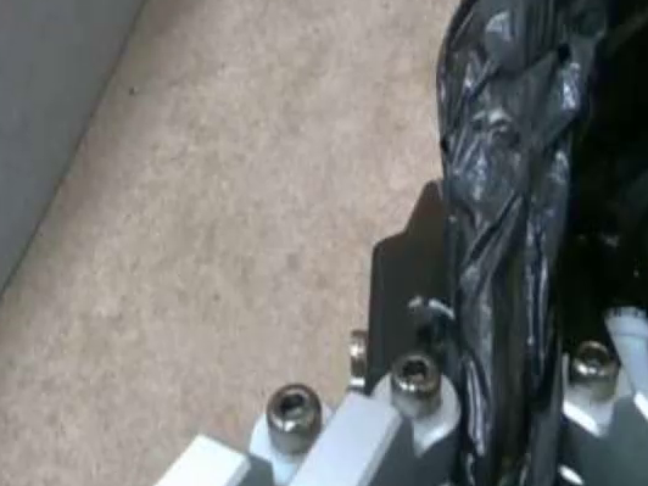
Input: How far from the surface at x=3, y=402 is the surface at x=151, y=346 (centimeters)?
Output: 11.9 centimeters
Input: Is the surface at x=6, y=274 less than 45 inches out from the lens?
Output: Yes
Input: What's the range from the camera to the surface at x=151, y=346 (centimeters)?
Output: 50.9 centimeters
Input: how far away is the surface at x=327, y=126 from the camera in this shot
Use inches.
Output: 24.1 inches
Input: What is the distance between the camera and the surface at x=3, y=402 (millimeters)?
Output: 498 millimeters
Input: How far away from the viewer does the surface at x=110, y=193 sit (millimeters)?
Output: 606 millimeters
